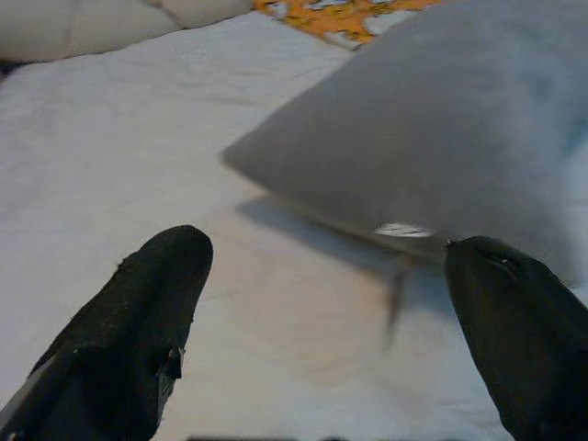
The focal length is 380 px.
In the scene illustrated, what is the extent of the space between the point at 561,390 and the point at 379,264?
27.1 centimetres

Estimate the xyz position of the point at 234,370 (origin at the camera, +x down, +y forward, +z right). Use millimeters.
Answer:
(108, 271, -46)

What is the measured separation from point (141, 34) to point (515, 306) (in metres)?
1.111

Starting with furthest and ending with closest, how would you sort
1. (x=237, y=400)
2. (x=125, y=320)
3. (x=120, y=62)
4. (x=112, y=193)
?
(x=120, y=62) → (x=112, y=193) → (x=237, y=400) → (x=125, y=320)

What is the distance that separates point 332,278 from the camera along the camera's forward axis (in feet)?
1.064

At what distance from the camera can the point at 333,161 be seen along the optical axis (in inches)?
10.70

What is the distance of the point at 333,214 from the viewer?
0.930ft

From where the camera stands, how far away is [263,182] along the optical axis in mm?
321

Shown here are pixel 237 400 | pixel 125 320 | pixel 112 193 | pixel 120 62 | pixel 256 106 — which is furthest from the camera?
pixel 120 62

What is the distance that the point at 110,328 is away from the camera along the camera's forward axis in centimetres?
6.0

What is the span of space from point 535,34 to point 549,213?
17.1 centimetres

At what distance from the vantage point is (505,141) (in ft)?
0.725

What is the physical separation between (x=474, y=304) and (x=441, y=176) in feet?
0.516

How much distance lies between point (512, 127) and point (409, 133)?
2.34 inches

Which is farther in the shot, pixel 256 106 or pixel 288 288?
pixel 256 106

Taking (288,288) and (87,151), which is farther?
(87,151)

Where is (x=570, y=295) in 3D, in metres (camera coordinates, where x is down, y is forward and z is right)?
(0.014, 0.070, 0.050)

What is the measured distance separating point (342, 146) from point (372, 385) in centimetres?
16.8

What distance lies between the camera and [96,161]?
0.525 meters

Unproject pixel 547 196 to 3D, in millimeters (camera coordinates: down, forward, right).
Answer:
(-14, 207, 137)

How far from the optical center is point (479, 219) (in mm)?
216

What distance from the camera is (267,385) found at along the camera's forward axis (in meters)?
0.262

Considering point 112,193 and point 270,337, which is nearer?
point 270,337
